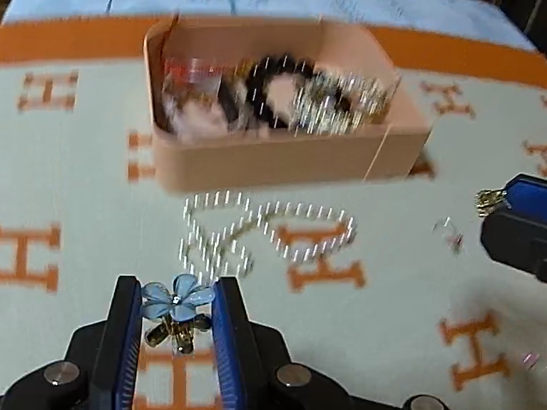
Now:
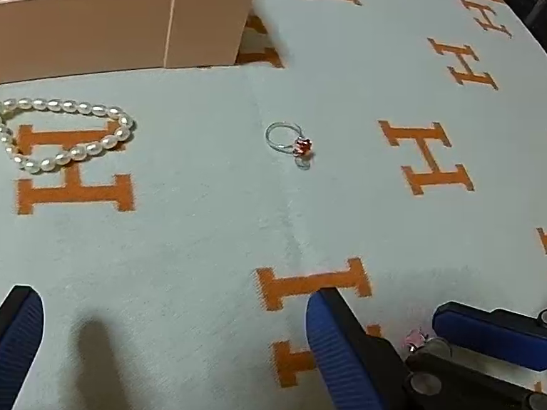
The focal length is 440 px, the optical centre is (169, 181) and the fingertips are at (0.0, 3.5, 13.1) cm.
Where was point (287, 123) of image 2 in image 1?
[444, 221]
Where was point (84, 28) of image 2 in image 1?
[323, 158]
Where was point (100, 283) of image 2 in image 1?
[354, 334]
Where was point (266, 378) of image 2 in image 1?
[449, 386]
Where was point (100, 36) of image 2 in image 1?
[332, 163]
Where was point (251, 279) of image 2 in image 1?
[436, 326]
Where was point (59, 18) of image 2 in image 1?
[310, 151]
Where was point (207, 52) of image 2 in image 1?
[393, 170]
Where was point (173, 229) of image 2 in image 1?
[392, 298]
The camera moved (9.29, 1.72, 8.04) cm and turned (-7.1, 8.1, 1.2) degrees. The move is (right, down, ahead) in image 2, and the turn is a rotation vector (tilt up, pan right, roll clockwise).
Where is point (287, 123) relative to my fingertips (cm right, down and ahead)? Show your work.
Match in image 1: (444, 221)
Lens distortion: too large to triangulate
Estimated depth ≈ 19.6 cm
Right of the camera ≈ 5.4 cm
Down from the camera ≈ -2.7 cm
Offset = (right, down, depth) - fingertips = (5.4, -2.7, 19.6) - (0.0, 3.5, 13.1) = (5.4, -6.2, 6.5) cm
If I closed now, would that point be between the fingertips? no
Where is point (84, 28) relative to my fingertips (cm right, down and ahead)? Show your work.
Match in image 1: (323, 158)
Lens distortion: too large to triangulate
Estimated depth ≈ 17.9 cm
Right of the camera ≈ -3.6 cm
Down from the camera ≈ -6.6 cm
Offset = (right, down, depth) - fingertips = (-3.6, -6.6, 17.9) - (0.0, 3.5, 13.1) = (-3.6, -10.1, 4.8) cm
If I closed now, would that point be between the fingertips? no
